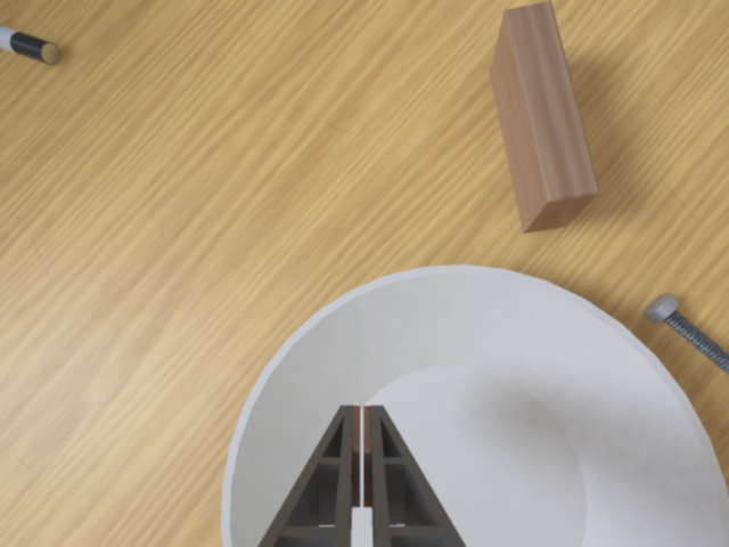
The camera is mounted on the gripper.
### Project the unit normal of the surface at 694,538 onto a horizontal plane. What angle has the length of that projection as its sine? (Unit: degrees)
34

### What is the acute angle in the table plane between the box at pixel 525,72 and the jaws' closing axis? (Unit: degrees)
83

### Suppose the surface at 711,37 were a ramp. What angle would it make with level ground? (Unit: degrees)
0

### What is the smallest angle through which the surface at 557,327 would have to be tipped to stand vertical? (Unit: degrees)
56

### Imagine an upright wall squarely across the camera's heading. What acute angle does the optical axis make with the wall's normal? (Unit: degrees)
77

